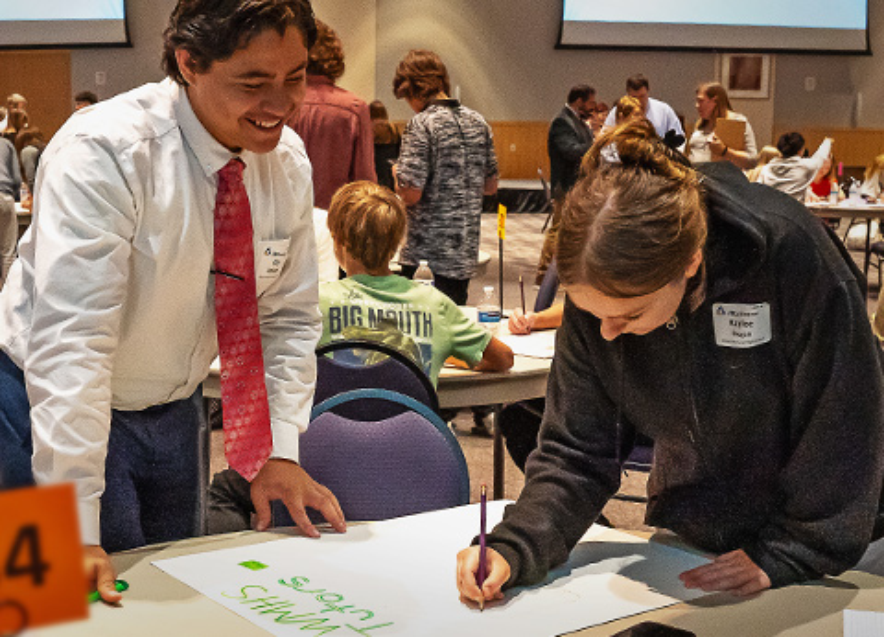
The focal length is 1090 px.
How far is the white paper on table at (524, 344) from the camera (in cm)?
388.8
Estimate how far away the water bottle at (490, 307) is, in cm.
409.6
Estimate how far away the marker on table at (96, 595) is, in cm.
150.8
